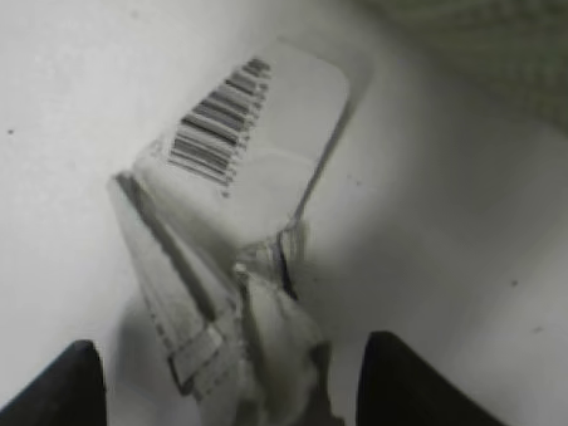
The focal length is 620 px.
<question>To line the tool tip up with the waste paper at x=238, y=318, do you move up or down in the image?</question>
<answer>up</answer>
